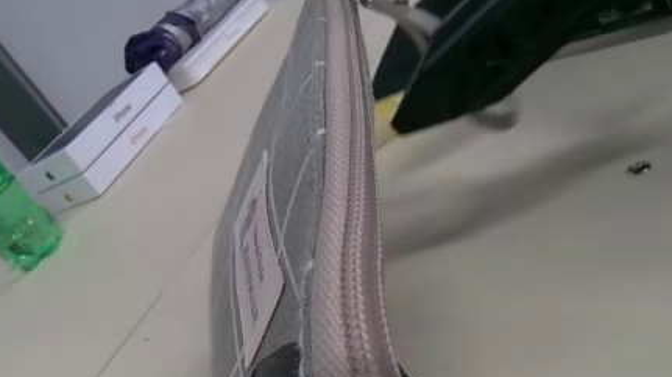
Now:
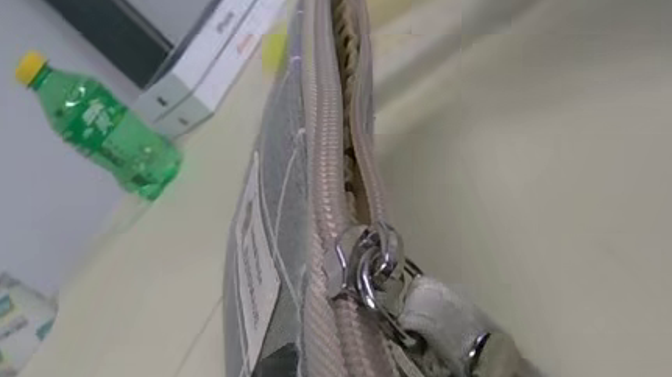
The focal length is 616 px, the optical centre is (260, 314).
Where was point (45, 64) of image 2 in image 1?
out of view
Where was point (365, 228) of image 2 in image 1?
moved
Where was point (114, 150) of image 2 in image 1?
out of view
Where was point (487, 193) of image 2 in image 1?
hidden
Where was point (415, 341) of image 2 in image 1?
moved
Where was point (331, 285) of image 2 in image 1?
moved
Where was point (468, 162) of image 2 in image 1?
hidden
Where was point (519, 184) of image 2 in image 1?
hidden
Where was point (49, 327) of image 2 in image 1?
out of view
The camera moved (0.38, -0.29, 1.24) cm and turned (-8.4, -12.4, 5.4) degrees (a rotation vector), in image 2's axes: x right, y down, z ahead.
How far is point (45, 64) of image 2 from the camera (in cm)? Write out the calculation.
Same point in image 1: out of view, so can't triangulate
Depth by eye ~ 49.4 cm
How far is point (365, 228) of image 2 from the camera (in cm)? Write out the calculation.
Same point in image 1: it moved, so can't triangulate
Depth by eye ~ 8.0 cm
